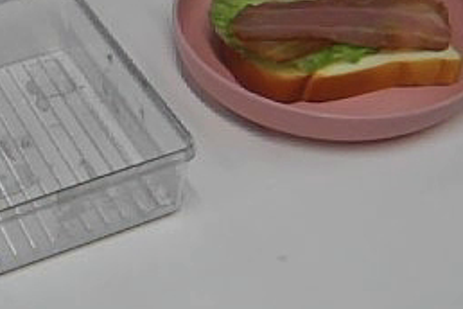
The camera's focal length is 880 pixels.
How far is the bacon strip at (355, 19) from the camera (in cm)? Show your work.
True span ≈ 12.9 cm
Edge pixels: (237, 16), (447, 22)
Apparent span = √((447 − 237)² + (22 − 16)²) = 210 px
Depth = focal length × true span / apparent span = 880 × 12.9 / 210 = 54.1 cm
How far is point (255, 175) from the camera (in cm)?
52.2
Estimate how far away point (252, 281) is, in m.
0.469
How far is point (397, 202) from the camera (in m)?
0.504
